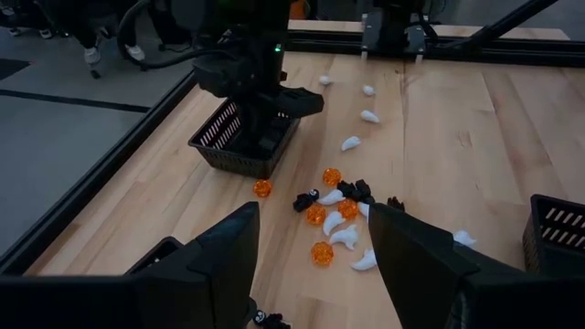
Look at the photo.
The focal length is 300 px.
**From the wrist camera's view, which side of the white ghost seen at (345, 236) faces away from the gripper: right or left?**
right

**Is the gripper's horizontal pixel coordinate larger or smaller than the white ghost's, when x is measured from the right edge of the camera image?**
larger

